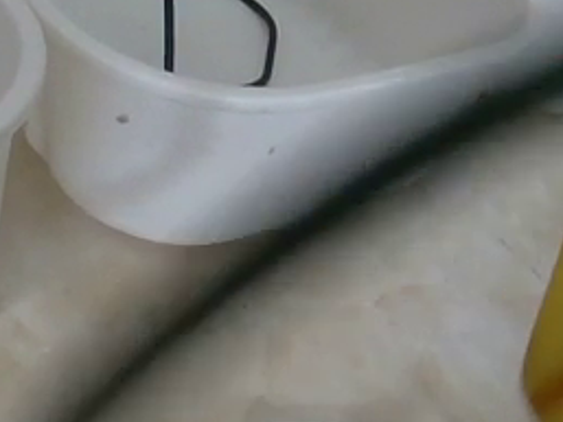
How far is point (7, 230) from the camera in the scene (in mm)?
236

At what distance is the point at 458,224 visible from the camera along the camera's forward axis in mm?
293

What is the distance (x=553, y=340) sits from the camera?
0.081 meters

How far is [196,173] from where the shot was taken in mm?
218

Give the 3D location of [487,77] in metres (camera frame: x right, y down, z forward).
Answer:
(0.056, -0.036, 0.248)

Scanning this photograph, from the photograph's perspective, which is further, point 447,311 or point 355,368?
point 447,311

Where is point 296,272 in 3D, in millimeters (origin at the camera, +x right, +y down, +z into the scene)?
(4, 18, 255)

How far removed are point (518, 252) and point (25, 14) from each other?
0.570 feet

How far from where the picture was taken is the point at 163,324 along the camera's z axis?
0.746 ft

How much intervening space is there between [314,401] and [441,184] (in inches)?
4.41

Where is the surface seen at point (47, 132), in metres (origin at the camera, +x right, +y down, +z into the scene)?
(-0.064, -0.021, 0.231)

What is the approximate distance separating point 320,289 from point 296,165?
0.141 feet

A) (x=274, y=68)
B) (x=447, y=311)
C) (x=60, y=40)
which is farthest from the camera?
(x=274, y=68)

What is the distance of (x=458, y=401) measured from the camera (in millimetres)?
235

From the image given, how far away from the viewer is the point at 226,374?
221 mm

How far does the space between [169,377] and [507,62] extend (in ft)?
0.414

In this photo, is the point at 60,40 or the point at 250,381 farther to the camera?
the point at 250,381

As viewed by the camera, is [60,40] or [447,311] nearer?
[60,40]

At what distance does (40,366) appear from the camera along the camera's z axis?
20.7cm

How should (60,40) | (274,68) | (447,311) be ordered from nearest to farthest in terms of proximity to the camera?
(60,40) → (447,311) → (274,68)

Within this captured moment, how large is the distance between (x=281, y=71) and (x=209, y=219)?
0.112 m

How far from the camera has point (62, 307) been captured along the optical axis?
0.729 ft

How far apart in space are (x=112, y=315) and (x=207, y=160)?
1.92 inches
